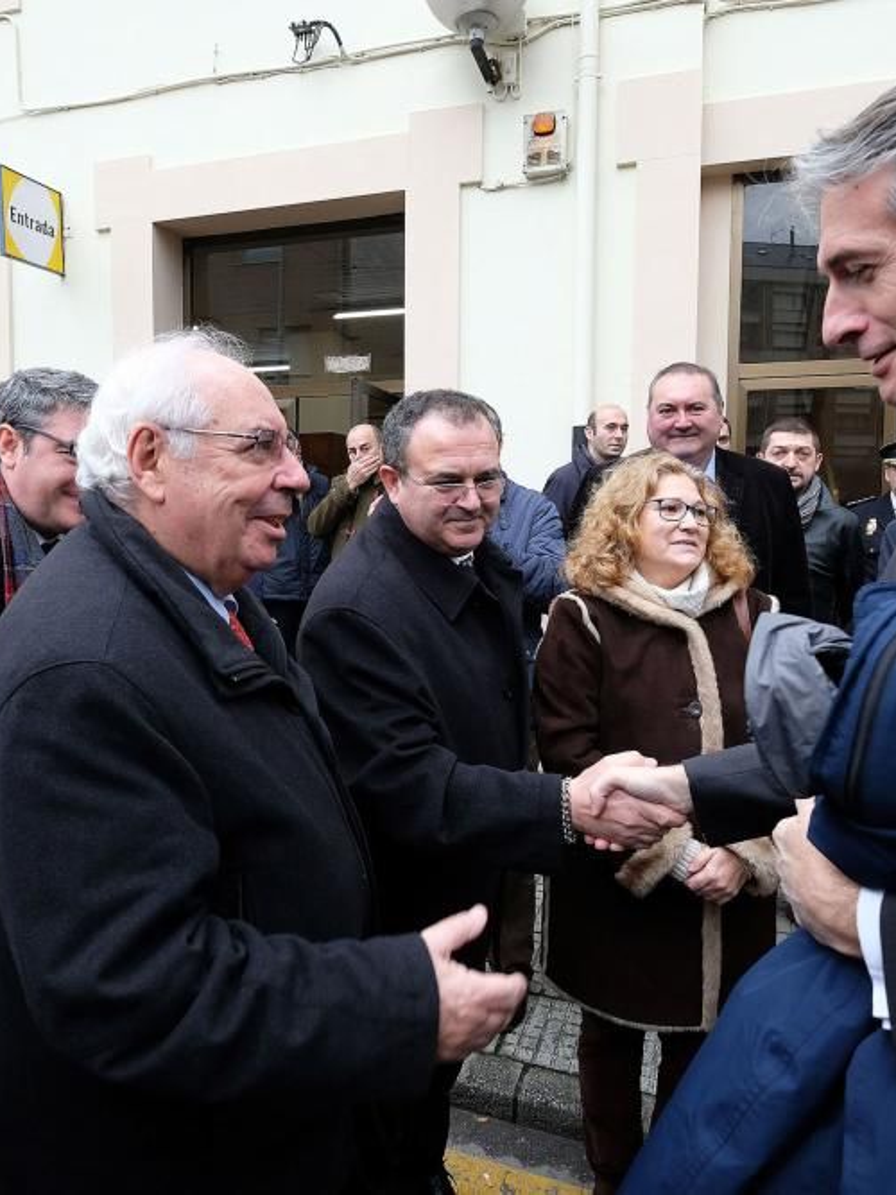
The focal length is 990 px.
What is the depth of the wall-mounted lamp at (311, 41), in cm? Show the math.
Edge pixels: (293, 49), (346, 49)
Physical size ≈ 33.7 cm
Size in pixels = 346 - 293 = 53 px
Depth = focal length * physical size / size in pixels = 990 * 33.7 / 53 = 629.5 cm
